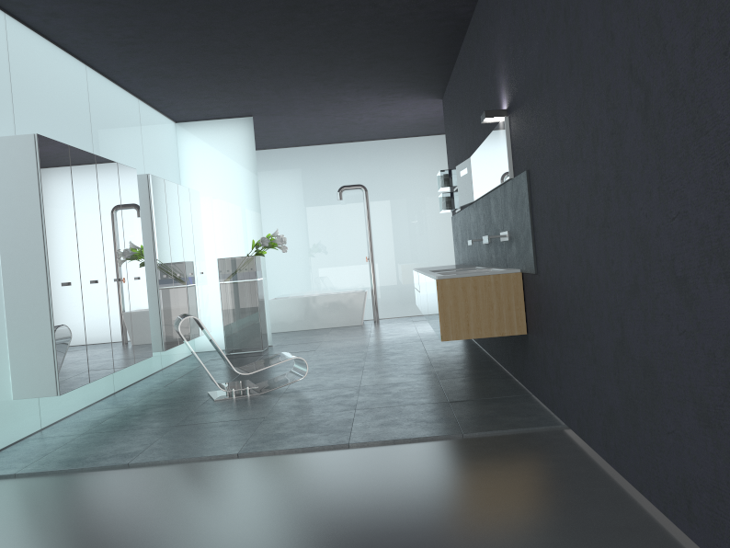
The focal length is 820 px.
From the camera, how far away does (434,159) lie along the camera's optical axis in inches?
674

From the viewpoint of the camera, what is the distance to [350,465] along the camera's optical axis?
17.1 ft

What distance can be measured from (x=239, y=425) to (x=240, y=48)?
14.9 feet

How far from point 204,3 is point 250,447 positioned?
418cm

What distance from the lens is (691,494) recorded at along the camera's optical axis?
10.8 feet

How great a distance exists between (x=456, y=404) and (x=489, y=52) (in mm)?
3332

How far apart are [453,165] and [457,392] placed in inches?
220

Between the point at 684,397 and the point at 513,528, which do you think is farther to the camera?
the point at 513,528

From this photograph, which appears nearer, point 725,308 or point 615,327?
point 725,308

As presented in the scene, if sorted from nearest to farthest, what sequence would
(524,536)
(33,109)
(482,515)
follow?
1. (524,536)
2. (482,515)
3. (33,109)

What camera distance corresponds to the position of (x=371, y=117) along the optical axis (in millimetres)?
14406

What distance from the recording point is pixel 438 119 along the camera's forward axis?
15275mm

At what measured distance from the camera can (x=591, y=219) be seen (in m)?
4.47

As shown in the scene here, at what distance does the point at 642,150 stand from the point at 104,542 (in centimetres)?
320

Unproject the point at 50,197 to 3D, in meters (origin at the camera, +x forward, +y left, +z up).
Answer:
(7.10, 2.70, 0.66)

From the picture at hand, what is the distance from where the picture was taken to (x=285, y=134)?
15.6 m

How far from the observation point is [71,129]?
28.9 feet

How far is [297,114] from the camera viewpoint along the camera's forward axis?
13.6 m

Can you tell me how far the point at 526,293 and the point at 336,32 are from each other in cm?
388

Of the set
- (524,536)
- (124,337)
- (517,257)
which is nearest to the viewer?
(524,536)

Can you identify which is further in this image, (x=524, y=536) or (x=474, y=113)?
(x=474, y=113)

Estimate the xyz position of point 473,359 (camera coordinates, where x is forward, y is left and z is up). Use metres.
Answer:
(9.52, -1.28, -1.01)

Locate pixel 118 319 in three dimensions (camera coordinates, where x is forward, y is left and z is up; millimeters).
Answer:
(8597, 2565, -472)
